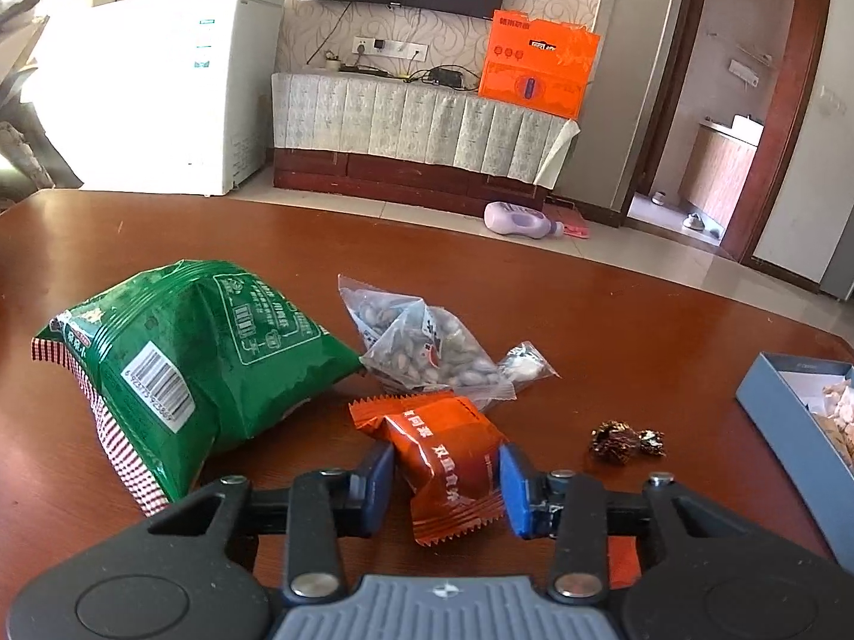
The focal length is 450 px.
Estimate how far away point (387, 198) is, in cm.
182.7
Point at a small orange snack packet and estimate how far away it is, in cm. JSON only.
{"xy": [447, 446], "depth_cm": 14.0}
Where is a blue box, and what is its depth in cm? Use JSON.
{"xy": [769, 386], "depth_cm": 25.8}
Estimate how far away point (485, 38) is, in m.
1.753
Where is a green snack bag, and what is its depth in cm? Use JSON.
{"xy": [188, 357], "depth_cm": 14.5}
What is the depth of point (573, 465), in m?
0.217
